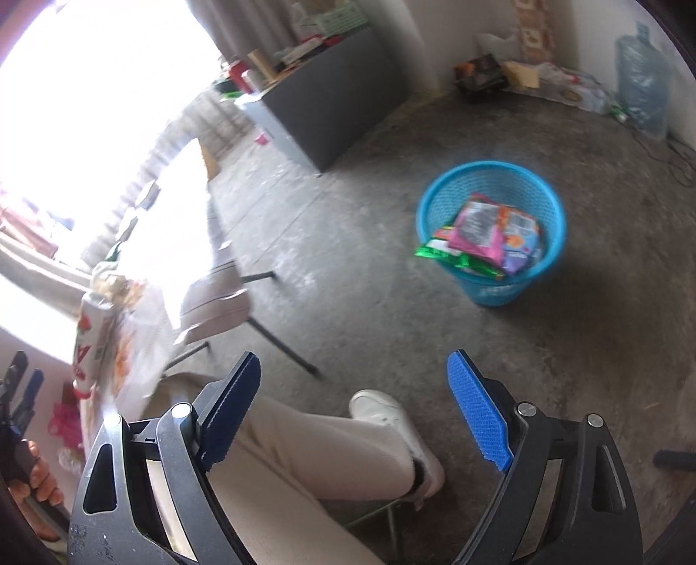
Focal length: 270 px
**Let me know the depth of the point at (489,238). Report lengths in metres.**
0.373

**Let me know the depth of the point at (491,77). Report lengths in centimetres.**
64.6

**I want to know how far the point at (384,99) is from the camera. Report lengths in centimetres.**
91.6

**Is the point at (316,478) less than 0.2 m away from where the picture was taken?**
No

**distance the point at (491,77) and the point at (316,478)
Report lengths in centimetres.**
118.4

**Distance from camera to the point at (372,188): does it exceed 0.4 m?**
Yes

